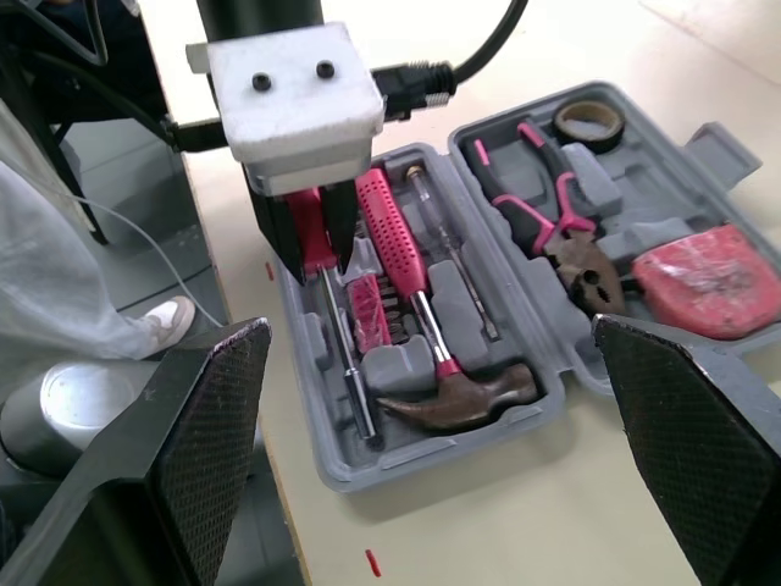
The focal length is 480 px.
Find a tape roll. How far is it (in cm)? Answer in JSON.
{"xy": [583, 122], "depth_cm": 30.8}
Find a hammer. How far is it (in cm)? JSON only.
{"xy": [457, 393], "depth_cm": 22.3}
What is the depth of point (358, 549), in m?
0.21
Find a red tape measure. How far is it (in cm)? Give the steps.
Pixel: (708, 266)
Endpoints: (689, 236), (734, 338)
Apparent size = sqrt((734 - 689)^2 + (338 - 236)^2) = 111 px
Actual size: about 5.2 cm
Depth = focal length * actual size / apparent size = 480 * 5.2 / 111 = 22.5 cm
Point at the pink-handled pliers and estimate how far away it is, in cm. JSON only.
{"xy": [549, 227], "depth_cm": 25.7}
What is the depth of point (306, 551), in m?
0.21
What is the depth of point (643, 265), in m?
0.23
